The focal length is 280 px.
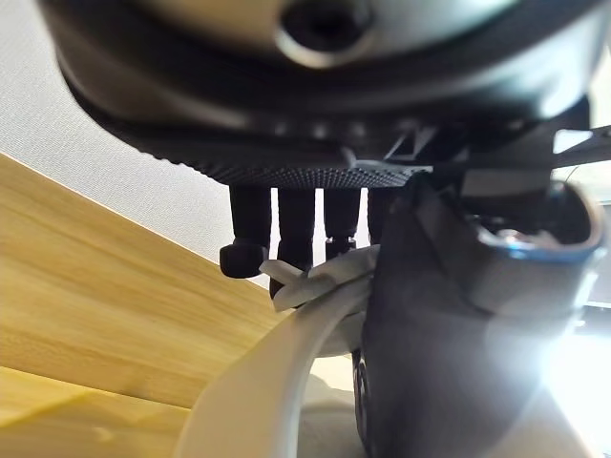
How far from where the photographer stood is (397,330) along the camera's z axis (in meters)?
0.062

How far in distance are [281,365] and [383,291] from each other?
2.9cm

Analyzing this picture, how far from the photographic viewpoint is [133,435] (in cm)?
11.3

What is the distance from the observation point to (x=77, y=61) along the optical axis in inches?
1.58

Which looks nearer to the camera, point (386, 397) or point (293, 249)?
point (386, 397)

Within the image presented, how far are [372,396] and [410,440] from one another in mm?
12

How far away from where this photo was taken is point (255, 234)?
0.126 m

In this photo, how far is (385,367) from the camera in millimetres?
67

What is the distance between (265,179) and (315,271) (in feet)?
0.105

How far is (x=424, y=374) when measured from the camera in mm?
61

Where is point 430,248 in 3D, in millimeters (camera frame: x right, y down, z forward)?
(22, 1, 55)

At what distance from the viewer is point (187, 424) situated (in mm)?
66

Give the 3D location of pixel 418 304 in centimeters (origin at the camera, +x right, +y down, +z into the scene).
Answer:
(2.1, 1.2, 5.7)

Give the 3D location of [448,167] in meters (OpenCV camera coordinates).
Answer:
(0.025, -0.014, 0.054)

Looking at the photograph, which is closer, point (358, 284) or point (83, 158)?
point (358, 284)

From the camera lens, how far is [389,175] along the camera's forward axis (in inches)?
2.77

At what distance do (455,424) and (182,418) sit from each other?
4.97 inches

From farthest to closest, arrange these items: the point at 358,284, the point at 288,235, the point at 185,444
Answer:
the point at 288,235
the point at 358,284
the point at 185,444

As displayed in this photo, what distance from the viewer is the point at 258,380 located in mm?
64

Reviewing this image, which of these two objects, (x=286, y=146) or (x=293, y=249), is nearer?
(x=286, y=146)

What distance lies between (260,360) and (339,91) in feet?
0.197

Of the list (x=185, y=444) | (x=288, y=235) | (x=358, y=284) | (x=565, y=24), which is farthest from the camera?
(x=288, y=235)
